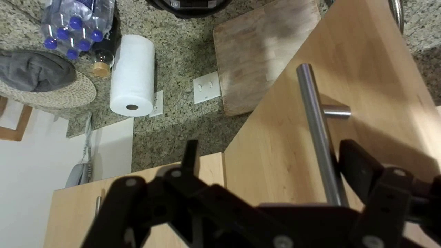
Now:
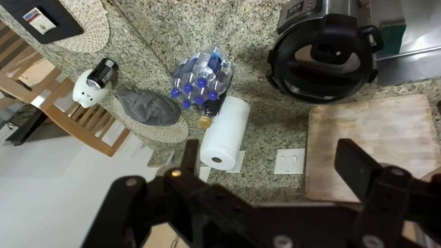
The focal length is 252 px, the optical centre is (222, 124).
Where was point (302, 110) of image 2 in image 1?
[206, 32]
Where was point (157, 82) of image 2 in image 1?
[25, 36]
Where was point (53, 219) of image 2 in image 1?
out of view
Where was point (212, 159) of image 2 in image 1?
[127, 107]
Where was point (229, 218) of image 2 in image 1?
on the gripper
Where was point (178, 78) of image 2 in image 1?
[48, 25]
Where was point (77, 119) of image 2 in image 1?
out of view
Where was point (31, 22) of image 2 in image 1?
out of view
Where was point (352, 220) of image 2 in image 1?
on the gripper
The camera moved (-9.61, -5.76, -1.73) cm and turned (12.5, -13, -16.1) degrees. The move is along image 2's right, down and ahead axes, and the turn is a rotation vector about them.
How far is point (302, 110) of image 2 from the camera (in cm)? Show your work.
Same point in image 1: (206, 32)
Lens distortion: small
Corrected for the turn = (206, 32) rotated by (-12.5, 13, 16.1) degrees = (280, 96)
Disparity in x = 280 − 302 = -22 px
Pixels from centre = 280 − 222 = 58 px
Depth = (focal length × move right − pixels from centre × move ahead) / disparity = (252 × (-9.61) − 58 × (-1.73)) / (-22) = (-2421.72 − (-100.34)) / (-22) = -2321.38 / (-22) = 105.5 cm
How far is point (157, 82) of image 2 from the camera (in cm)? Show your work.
Same point in image 1: (25, 36)
Lens distortion: small
Corrected for the turn = (25, 36) rotated by (-12.5, 13, 16.1) degrees = (131, 66)
Disparity in x = 131 − 157 = -26 px
Pixels from centre = 131 − 222 = -91 px
Depth = (focal length × move right − pixels from centre × move ahead) / disparity = (252 × (-9.61) − (-91) × (-1.73)) / (-26) = (-2421.72 − 157.43) / (-26) = -2579.15 / (-26) = 99.2 cm
